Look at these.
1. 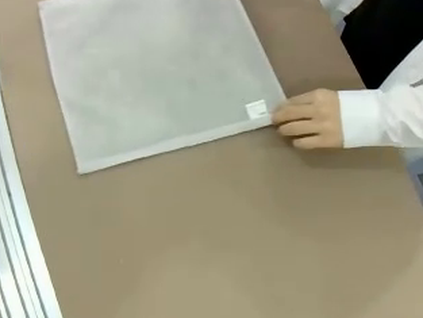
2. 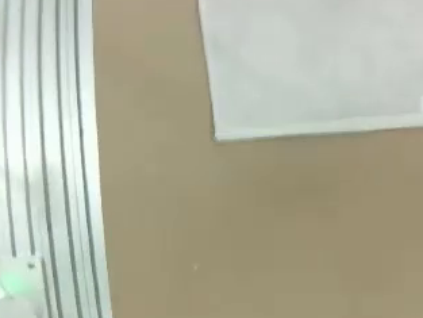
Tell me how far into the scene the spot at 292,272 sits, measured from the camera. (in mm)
It's 569 millimeters away.
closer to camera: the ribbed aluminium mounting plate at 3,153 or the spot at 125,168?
Closer: the spot at 125,168
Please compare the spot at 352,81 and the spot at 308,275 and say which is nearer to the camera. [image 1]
That's the spot at 308,275.
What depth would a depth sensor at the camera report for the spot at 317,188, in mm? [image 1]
About 755 millimeters.
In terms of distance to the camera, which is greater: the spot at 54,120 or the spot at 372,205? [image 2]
The spot at 54,120 is further.
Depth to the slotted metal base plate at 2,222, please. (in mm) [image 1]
Close to 793 millimeters.
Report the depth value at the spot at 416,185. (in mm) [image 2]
It's about 596 millimeters away.
